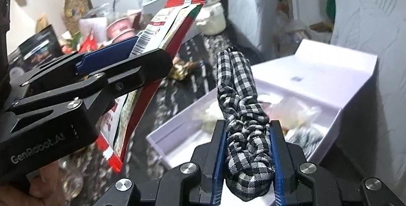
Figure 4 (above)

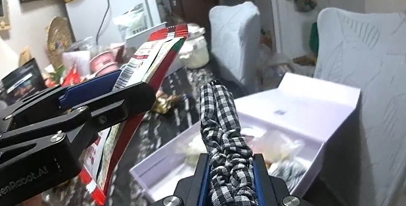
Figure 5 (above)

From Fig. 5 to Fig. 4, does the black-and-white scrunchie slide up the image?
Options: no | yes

yes

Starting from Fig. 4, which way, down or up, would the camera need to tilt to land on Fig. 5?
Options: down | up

up

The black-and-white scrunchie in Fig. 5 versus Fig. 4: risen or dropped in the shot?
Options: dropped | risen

dropped

